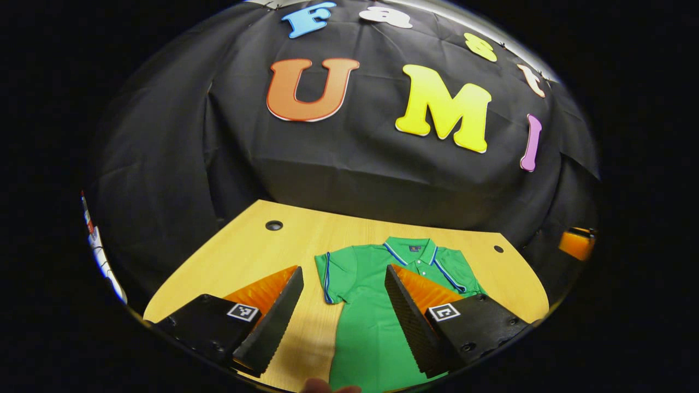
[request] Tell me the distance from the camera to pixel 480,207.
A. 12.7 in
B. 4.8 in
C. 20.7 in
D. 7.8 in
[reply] C. 20.7 in
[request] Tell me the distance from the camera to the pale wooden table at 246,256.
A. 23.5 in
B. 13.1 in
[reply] B. 13.1 in
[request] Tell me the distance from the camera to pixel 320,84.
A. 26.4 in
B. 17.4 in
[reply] B. 17.4 in
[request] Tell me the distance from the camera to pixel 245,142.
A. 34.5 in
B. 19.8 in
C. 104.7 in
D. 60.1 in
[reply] B. 19.8 in
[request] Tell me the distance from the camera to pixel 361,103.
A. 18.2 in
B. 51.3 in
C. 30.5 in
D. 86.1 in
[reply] A. 18.2 in
